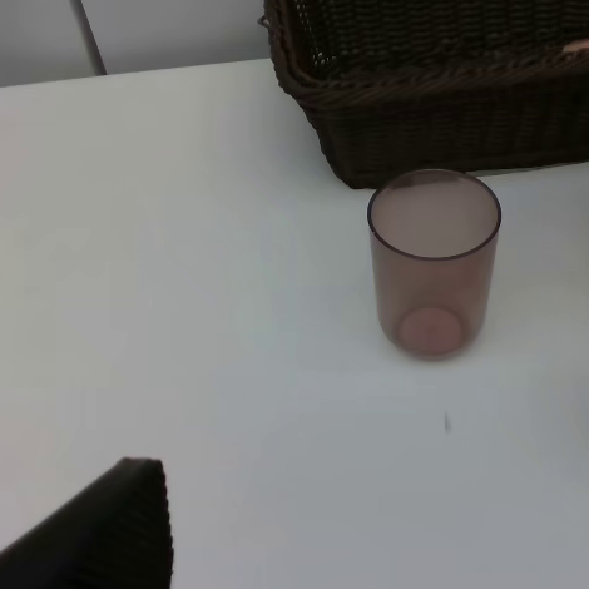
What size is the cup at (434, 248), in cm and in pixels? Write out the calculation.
True size ≈ 10.9 cm
Edge pixels: (434, 171), (434, 357)
Size in the image = 357 - 171 = 186 px
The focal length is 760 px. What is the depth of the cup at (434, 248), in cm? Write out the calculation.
Distance from the camera = focal length · true size / size in the image = 760 · 10.9 / 186 = 44.5 cm
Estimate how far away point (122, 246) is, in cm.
52.8
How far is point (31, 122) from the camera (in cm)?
62.1
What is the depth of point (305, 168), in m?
0.57
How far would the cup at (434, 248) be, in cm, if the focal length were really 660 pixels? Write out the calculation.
Distance from the camera = focal length · true size / size in the image = 660 · 10.9 / 186 = 38.7 cm
